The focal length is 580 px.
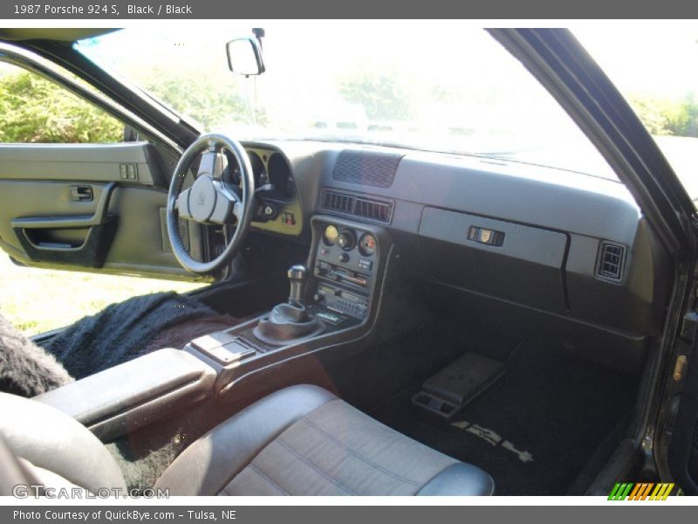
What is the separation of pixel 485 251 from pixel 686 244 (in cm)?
65

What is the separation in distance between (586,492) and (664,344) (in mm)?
545

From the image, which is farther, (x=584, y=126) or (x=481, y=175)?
(x=481, y=175)

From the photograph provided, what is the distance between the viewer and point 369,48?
95.5 inches

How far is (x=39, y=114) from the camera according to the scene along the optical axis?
2.93 meters

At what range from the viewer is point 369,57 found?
2492 millimetres

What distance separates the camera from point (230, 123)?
10.4ft

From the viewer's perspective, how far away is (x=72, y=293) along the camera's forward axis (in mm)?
3307

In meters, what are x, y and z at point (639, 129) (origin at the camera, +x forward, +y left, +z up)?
(1.28, -0.65, 0.29)

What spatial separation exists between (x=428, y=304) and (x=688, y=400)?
1.23 meters

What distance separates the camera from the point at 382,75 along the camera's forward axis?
2506 millimetres

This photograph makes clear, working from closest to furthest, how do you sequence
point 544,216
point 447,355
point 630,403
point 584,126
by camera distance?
point 584,126, point 544,216, point 630,403, point 447,355

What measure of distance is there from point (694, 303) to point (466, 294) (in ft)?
3.01

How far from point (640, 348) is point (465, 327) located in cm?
98

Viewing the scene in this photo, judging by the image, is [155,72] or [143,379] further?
[155,72]

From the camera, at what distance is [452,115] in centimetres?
231

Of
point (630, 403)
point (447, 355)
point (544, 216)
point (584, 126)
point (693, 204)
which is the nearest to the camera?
point (584, 126)

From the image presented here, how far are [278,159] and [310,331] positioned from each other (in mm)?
813

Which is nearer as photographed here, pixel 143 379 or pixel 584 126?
pixel 584 126

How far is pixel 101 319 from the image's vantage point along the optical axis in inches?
105

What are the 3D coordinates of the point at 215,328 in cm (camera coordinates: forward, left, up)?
(272, 63, -31)

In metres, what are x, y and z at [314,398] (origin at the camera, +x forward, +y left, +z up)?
(1.73, 0.10, -0.41)

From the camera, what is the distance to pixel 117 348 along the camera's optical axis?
2.51 meters
